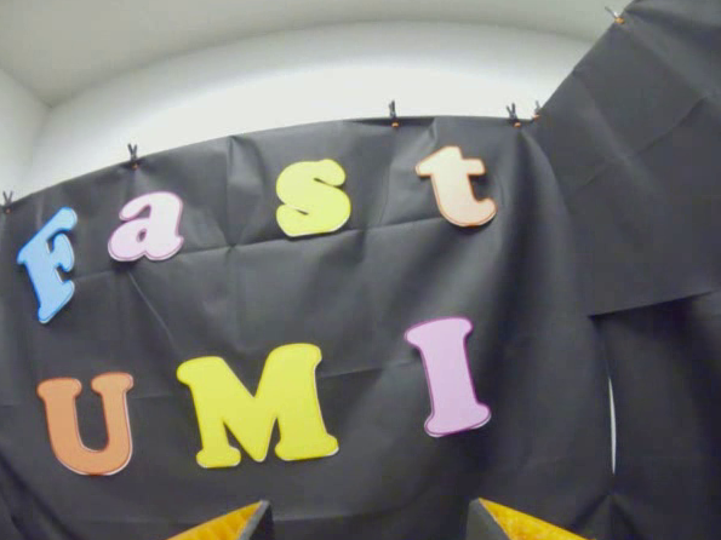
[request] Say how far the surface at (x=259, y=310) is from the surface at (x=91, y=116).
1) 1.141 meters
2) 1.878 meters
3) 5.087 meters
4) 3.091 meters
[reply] 1)
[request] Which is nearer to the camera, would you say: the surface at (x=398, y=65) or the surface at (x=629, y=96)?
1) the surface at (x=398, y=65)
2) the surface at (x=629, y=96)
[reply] 2)
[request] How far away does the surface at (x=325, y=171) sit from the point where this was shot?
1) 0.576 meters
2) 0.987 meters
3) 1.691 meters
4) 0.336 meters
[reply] 2)
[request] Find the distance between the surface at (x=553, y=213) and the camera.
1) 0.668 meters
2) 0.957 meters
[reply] 2)
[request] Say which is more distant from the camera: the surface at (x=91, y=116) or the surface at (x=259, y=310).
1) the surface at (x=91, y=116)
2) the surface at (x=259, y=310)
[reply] 1)
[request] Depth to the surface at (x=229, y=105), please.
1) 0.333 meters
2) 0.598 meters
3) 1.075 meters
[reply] 3)
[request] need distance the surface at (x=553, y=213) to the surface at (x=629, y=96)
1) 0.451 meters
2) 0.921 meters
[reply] 1)
